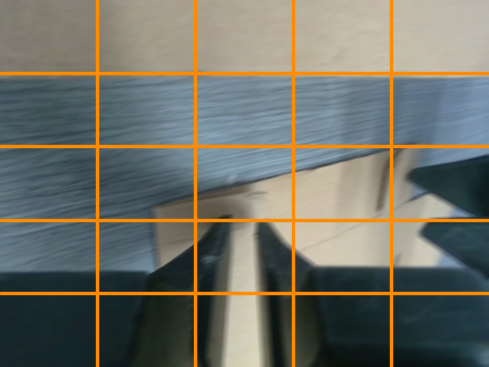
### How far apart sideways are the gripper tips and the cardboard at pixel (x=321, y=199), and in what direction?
5.5 centimetres right.

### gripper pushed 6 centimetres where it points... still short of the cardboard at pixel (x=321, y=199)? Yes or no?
No.

